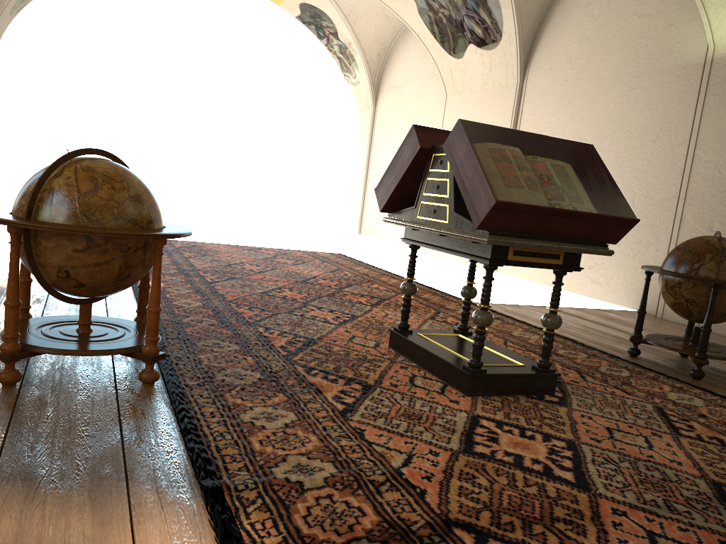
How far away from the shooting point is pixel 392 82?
65.1 ft

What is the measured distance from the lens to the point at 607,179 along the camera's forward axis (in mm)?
4681

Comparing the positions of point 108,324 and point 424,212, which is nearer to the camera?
point 108,324

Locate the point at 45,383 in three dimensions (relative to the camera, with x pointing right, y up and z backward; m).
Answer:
(-1.92, -0.60, -3.80)

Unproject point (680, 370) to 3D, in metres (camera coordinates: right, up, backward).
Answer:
(3.22, -0.88, -6.37)

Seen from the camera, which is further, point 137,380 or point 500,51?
point 500,51

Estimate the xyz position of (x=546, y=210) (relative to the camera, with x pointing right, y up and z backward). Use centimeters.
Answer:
(121, 49, -415)

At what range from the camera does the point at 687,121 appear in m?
9.95

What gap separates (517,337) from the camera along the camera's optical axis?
6.90m

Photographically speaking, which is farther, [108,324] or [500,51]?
[500,51]

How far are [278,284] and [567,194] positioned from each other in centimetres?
490

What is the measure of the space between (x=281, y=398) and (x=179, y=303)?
288 centimetres

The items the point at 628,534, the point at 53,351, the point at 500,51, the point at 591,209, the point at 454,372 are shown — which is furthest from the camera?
the point at 500,51

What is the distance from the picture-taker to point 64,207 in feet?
12.0

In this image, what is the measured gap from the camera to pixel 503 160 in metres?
4.31

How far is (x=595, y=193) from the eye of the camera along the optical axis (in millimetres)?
4500

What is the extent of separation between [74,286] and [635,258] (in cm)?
942

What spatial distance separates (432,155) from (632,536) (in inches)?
122

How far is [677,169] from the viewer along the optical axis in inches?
396

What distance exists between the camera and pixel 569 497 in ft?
10.1

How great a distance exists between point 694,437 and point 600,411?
0.61 m

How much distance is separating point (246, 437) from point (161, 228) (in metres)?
1.58

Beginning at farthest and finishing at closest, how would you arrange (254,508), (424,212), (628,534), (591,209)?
(424,212) → (591,209) → (628,534) → (254,508)
